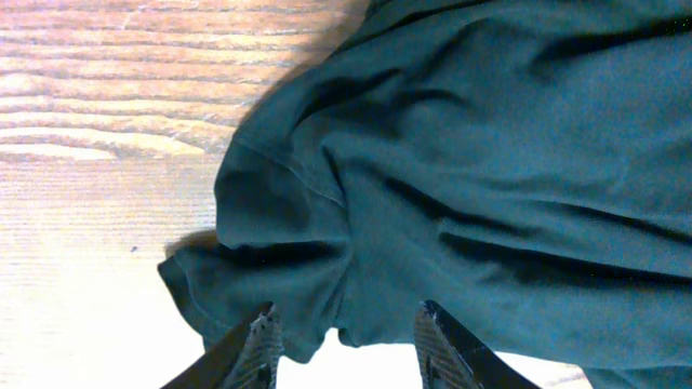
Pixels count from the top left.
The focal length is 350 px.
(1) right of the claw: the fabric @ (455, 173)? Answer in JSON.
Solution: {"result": true}
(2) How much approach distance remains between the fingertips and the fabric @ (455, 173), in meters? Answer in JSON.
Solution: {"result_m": 0.12}
